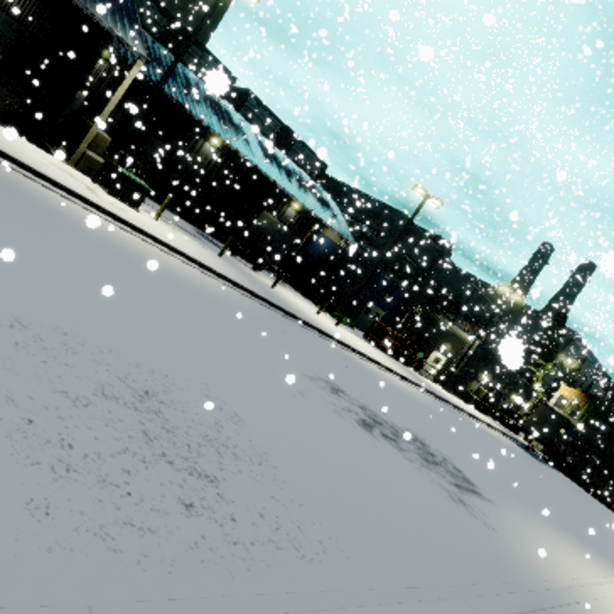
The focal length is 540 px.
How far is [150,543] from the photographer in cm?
460

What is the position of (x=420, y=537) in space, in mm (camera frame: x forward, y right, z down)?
(8914, 1923, 3830)

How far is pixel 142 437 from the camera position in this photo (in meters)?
6.17

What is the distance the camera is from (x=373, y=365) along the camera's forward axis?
2897cm

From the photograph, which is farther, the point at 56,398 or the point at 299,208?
the point at 299,208

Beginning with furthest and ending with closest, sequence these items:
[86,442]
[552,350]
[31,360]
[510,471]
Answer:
[552,350] > [510,471] > [31,360] > [86,442]

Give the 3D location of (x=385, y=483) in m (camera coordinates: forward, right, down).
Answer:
(10.45, 1.56, 3.43)

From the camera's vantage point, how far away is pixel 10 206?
11.7 metres

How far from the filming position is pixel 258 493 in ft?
22.0

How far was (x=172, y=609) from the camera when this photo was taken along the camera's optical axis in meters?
3.96

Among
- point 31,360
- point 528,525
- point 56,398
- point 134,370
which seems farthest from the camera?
point 528,525

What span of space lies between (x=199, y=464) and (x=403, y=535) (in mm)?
3890

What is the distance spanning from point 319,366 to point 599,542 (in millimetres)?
15066

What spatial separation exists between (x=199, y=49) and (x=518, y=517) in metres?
37.1

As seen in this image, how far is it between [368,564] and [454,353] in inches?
1588

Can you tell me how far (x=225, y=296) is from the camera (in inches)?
740

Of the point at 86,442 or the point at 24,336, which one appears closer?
the point at 86,442

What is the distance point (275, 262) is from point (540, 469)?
27181 millimetres

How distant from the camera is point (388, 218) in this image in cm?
4472

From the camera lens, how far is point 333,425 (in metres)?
11.9

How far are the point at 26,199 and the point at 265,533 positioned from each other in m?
10.7

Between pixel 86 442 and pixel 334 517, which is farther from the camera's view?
pixel 334 517

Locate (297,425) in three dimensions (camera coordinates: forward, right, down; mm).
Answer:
(10266, -137, 2248)
